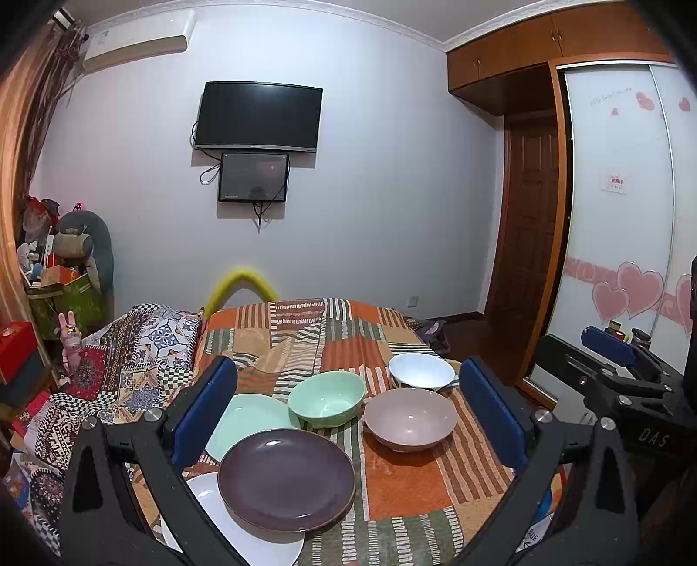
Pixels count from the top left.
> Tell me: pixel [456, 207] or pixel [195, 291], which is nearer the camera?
Pixel [195, 291].
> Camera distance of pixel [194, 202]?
1.32 metres.
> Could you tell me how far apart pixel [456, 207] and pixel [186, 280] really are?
2.05 metres.
